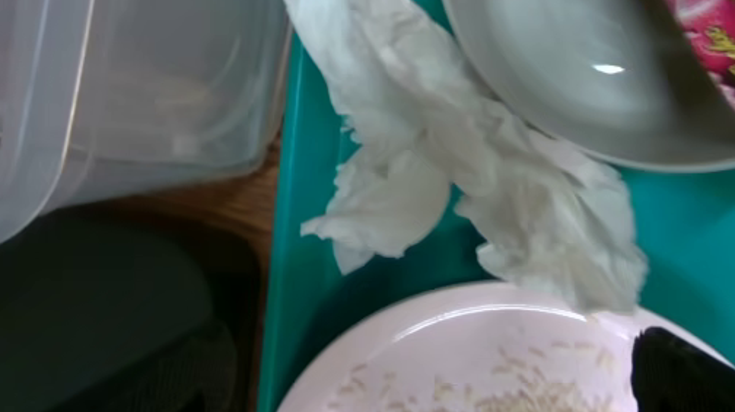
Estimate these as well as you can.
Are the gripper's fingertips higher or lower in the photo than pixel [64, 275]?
The gripper's fingertips are lower in the photo.

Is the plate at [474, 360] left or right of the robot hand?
Easy: right.

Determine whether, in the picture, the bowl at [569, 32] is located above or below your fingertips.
The bowl at [569, 32] appears above the fingertips in the picture.

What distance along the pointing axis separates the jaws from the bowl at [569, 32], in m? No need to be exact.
Something like 0.10 m.

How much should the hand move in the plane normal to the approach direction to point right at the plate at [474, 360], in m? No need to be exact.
Move the gripper 0.01 m right and 0.06 m down.

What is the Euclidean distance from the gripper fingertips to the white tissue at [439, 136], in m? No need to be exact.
It's 0.06 m.

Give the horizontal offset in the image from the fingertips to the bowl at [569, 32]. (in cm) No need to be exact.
From here, 5 cm right.

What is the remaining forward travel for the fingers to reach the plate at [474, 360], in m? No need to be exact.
That'd be 0.05 m.

